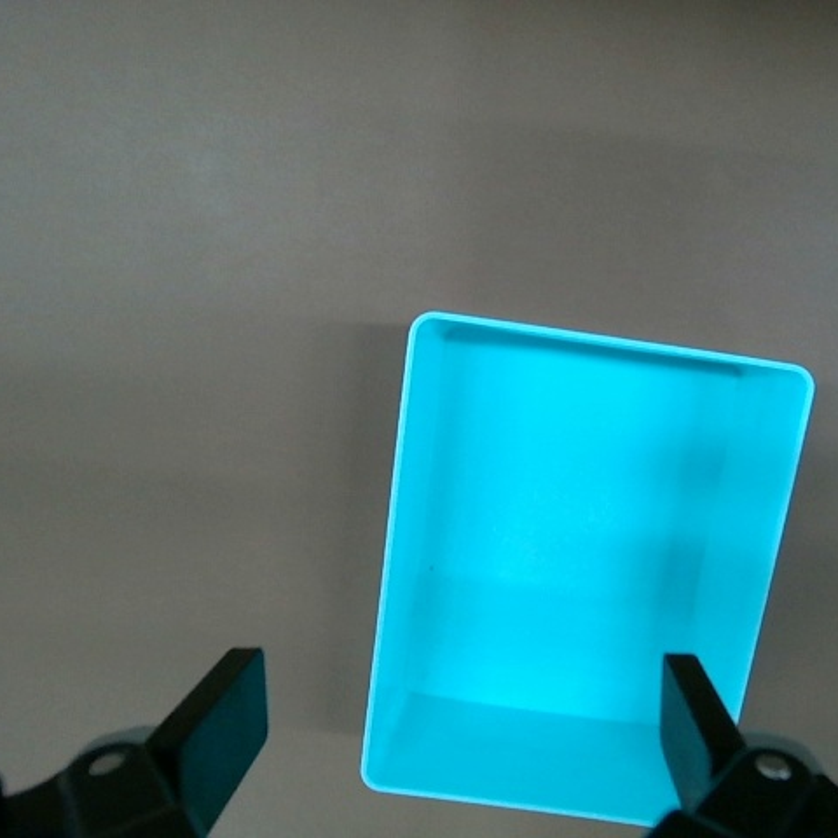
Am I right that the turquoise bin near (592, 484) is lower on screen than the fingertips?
No.
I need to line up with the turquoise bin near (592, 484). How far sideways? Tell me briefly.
That's 7.2 centimeters right.
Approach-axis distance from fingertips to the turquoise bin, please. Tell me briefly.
Around 33.2 centimeters forward.
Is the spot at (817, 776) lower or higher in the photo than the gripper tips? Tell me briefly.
In the photo, the spot at (817, 776) appears lower than the gripper tips.
